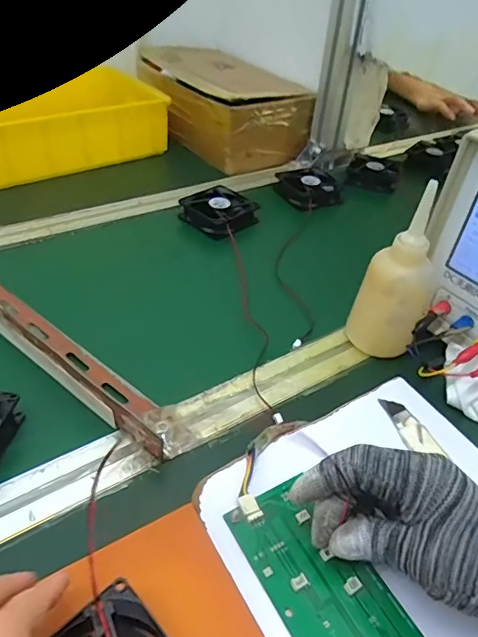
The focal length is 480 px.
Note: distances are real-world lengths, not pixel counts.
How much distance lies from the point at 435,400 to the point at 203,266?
0.33 meters

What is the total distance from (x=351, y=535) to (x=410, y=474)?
0.174 ft

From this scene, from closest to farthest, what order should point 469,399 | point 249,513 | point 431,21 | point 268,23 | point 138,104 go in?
point 249,513
point 469,399
point 431,21
point 138,104
point 268,23

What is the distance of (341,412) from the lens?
382 mm

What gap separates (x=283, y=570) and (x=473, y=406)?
0.22m

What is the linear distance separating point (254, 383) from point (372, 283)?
137mm

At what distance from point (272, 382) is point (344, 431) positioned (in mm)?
81

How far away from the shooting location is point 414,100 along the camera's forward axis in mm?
1041

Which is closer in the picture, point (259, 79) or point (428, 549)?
point (428, 549)

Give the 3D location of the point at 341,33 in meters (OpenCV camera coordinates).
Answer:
(0.142, -0.396, 0.665)

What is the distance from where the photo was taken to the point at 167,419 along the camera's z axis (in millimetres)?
375

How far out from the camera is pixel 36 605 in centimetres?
21.6

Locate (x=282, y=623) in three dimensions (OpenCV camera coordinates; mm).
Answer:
(24, 172, 269)

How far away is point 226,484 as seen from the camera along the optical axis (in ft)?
1.07

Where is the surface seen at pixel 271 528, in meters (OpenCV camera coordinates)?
(0.021, 0.135, 0.306)

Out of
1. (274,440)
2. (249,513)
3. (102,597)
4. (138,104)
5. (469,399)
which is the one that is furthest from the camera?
(138,104)

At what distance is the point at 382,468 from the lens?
10.24 inches

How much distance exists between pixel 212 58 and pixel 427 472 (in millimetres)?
820

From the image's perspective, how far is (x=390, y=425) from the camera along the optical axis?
376mm

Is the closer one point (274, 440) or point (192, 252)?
point (274, 440)

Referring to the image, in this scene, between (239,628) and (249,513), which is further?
(249,513)

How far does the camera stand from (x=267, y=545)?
298mm

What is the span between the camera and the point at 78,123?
2.180 ft
